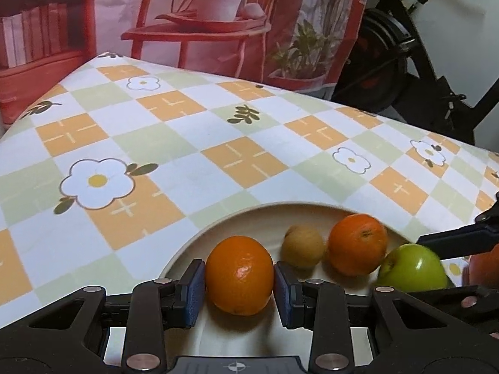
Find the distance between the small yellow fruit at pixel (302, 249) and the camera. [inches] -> 7.1 inches
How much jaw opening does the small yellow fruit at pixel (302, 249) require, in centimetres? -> 2.6 centimetres
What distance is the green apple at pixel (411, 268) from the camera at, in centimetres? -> 15.7 centimetres
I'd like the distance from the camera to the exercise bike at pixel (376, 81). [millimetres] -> 1243 millimetres
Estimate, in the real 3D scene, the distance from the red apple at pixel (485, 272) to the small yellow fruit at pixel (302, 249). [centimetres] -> 15.5 centimetres
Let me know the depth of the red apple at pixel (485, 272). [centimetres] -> 18.5 centimetres
